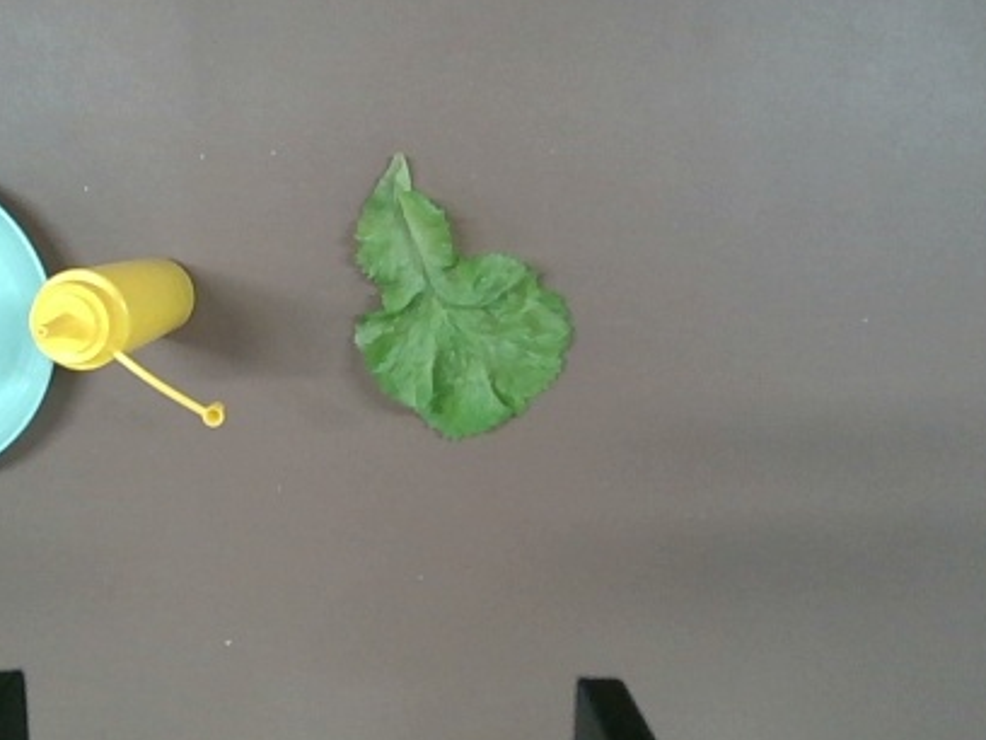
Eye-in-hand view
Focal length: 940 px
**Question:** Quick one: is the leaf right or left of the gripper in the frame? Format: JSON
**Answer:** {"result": "right"}

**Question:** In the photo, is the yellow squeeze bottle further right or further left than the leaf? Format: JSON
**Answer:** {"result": "left"}

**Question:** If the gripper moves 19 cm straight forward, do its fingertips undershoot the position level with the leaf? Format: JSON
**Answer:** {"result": true}

